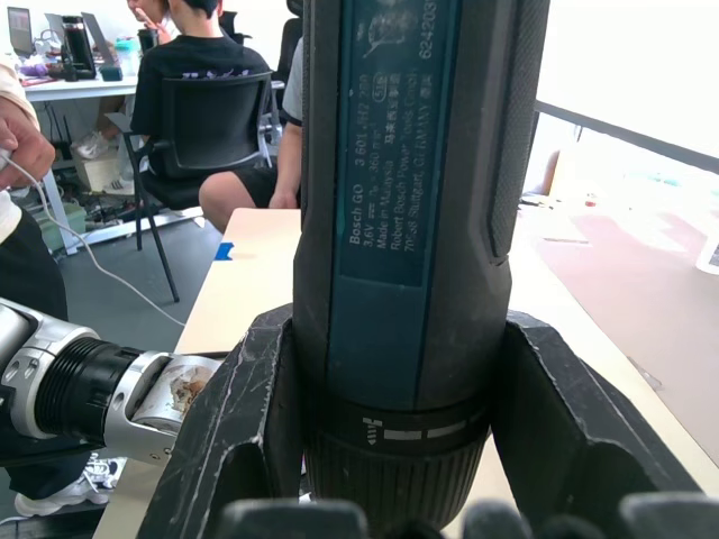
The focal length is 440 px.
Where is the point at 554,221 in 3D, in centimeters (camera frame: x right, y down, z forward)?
(28.7, -6.7, 65.4)

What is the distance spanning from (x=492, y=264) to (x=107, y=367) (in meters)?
0.238

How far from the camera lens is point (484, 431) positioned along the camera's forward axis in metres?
0.082

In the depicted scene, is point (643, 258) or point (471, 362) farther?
point (643, 258)

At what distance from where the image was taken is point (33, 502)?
36.39 inches

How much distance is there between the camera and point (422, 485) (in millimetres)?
77

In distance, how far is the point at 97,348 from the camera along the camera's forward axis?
0.248 m

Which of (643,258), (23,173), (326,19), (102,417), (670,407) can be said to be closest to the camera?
(326,19)

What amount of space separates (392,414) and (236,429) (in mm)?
26

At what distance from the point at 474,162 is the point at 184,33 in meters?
1.652

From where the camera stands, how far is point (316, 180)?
0.213 ft

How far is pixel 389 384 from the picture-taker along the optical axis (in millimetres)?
70

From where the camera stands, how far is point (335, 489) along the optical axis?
0.083 m

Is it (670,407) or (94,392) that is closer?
(94,392)

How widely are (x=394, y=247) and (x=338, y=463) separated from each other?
0.043 m

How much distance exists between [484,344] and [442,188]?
2.7 centimetres

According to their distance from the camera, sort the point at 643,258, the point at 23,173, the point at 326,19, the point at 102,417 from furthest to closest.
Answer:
the point at 643,258 → the point at 23,173 → the point at 102,417 → the point at 326,19

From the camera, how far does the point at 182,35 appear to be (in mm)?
1404

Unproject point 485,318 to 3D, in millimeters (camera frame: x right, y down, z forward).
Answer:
(19, 8, 69)

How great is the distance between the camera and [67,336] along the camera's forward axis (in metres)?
0.248

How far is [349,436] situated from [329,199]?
1.59 inches

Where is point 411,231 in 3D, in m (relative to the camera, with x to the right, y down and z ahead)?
(0.007, -0.005, 0.062)
